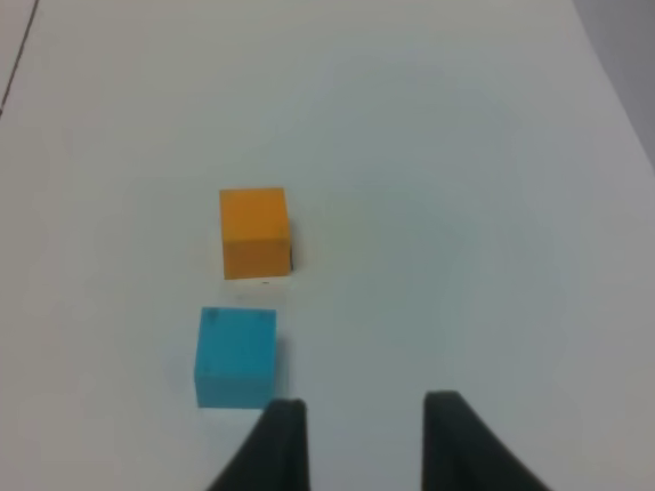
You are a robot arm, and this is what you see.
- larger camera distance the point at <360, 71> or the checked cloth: can't see any checked cloth
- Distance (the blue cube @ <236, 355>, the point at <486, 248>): 0.194 meters
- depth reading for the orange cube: 0.406 meters
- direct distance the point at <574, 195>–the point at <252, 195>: 0.236 meters
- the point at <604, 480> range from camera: 0.361 meters
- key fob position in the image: not found
